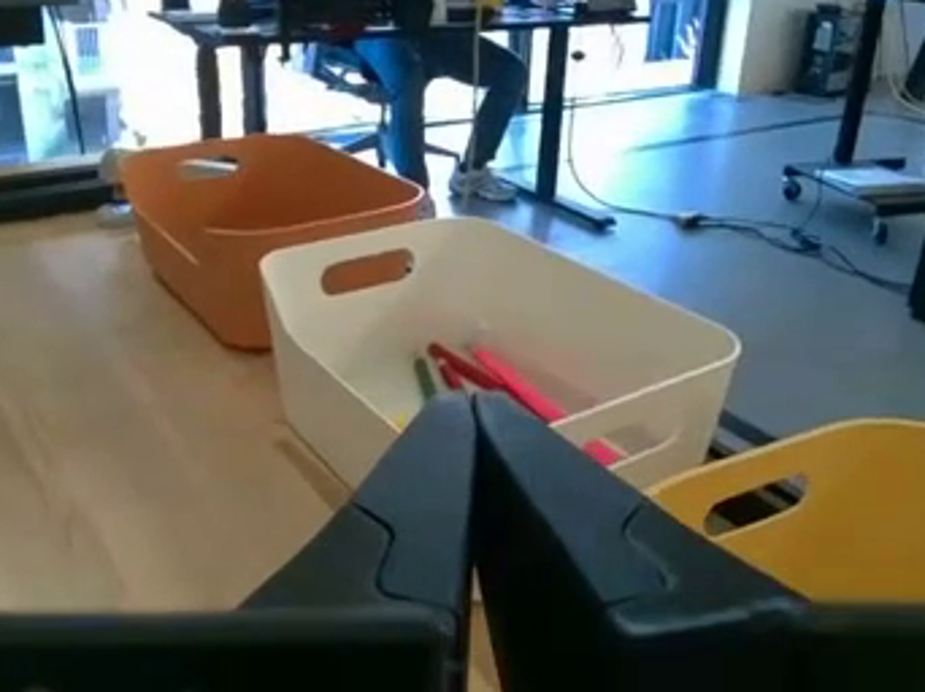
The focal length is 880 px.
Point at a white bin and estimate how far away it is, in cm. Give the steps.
Location: (628, 358)
Opposite edges: (276, 351), (736, 355)
Apparent size = √((736 − 276)² + (355 − 351)²) = 460 px
Real size ≈ 20.3 cm
Distance from the camera = focal length × real size ÷ apparent size = 880 × 20.3 ÷ 460 = 38.8 cm
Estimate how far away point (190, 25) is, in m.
2.435
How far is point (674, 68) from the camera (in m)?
5.096
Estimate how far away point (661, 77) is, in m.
5.065
